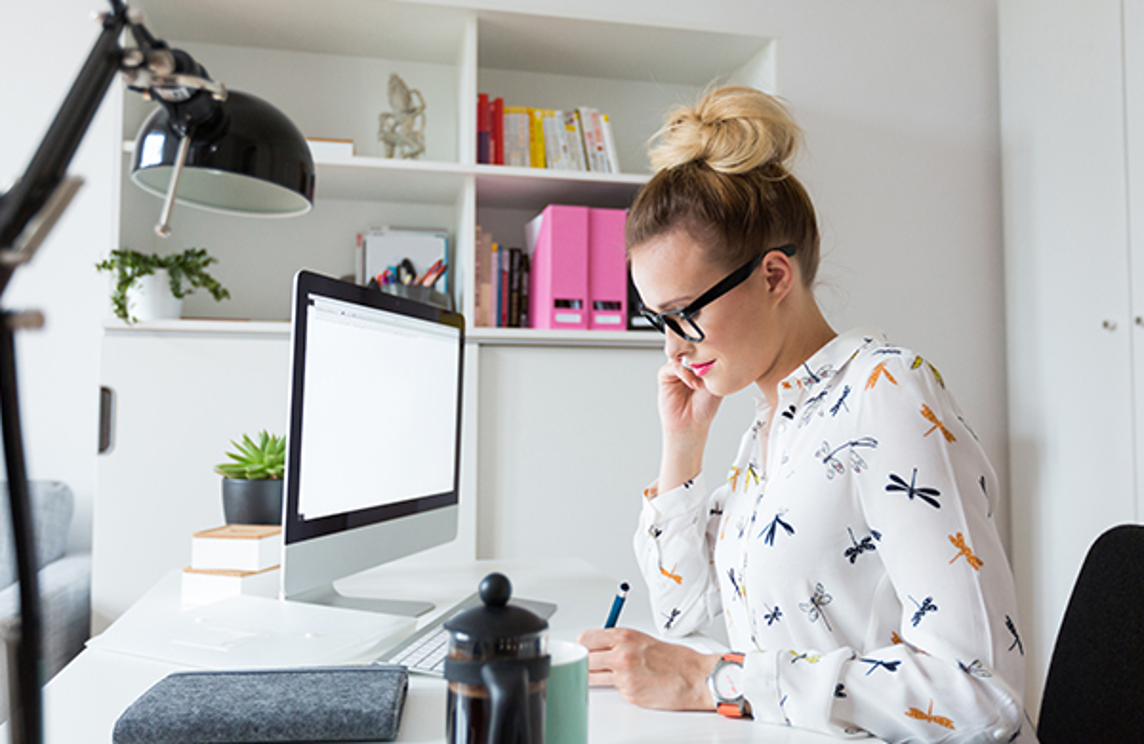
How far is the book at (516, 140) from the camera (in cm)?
227.5
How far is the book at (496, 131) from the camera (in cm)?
226.6
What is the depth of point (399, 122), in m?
2.295
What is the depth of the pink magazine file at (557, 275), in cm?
216.6
